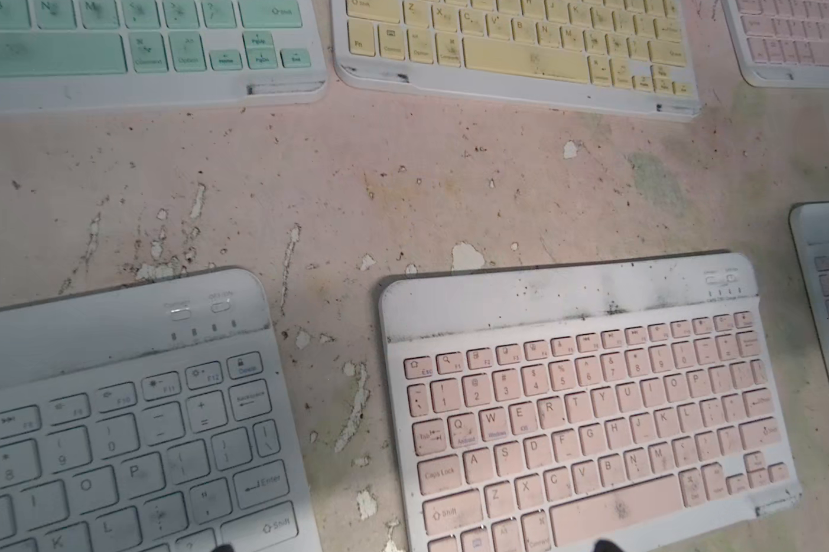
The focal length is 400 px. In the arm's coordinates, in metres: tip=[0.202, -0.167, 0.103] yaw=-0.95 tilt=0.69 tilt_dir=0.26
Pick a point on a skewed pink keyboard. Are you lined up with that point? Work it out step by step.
Skewed pink keyboard: pixel (585, 434)
Where the gripper would land if lowered vertically: (361, 464)
Gap right in the picture: about 0.120 m
Gap up in the picture: about 0.009 m
Picture right, in the arm's axes = (cos(yaw), sin(yaw)) = (cos(-0.95), sin(-0.95)) = (0.582, -0.813)
Picture up, in the arm's axes = (-sin(yaw), cos(yaw)) = (0.813, 0.582)
Move = gap right * picture right + gap up * picture up = 0.120 * (0.582, -0.813) + 0.009 * (0.813, 0.582) = (0.077, -0.092) m
Target = tip + move = (0.202, -0.167) + (0.077, -0.092) = (0.279, -0.259) m
Length of the move = sqrt(0.077^2 + (-0.092)^2) = 0.120 m
Lined up (within 0.02 m)? 0.120 >= 0.02, so no
